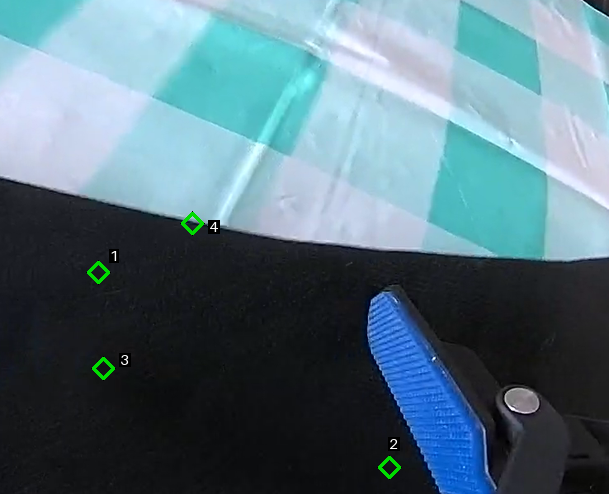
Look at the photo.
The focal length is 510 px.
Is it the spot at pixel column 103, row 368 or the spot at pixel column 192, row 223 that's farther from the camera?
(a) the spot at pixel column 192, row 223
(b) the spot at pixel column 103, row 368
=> a
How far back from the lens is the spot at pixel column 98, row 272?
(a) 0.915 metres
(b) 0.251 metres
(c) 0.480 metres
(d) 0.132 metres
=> d
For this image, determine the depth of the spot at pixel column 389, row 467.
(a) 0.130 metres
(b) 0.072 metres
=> a
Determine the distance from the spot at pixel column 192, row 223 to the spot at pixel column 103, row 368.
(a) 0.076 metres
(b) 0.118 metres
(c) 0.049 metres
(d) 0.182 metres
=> c
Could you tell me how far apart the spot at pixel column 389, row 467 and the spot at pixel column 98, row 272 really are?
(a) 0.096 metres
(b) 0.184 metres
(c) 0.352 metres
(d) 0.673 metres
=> a
